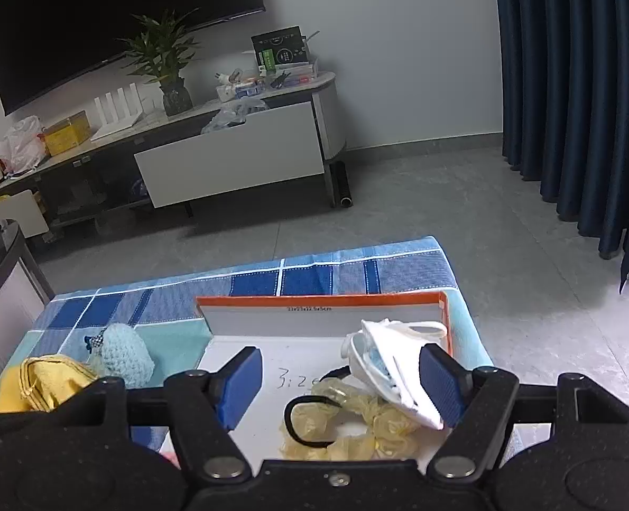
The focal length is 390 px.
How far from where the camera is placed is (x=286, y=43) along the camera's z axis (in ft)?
4.144

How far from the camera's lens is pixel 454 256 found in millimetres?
1005

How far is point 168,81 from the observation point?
47.99 inches

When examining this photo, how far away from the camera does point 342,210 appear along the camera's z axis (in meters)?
1.326

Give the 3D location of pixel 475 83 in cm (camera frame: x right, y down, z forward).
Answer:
(63.1, -68.5, 137.2)

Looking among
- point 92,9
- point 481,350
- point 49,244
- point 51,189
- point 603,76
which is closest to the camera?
point 481,350

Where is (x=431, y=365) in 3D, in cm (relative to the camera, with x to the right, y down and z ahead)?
(3.5, 3.3, 11.2)

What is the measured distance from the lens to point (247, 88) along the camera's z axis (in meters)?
1.184

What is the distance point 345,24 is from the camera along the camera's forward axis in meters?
1.280

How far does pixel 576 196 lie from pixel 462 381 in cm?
112.6

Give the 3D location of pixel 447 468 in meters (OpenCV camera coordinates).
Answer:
(0.021, 0.035, 0.055)

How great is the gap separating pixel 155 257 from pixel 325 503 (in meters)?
1.410

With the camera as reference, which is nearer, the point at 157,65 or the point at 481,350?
the point at 481,350

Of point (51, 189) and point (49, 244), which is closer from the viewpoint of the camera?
point (51, 189)

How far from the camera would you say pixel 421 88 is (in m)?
1.412

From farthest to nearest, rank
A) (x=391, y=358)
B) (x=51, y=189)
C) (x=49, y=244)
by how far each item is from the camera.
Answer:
(x=49, y=244), (x=51, y=189), (x=391, y=358)

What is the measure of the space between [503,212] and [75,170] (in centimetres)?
155.9

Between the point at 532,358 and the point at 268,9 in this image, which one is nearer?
the point at 532,358

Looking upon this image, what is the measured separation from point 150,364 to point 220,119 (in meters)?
0.948

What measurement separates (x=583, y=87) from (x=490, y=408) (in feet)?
3.481

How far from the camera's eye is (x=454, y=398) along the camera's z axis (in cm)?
9.1

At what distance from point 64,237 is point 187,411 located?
6.398 ft

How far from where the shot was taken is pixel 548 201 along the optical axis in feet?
3.595
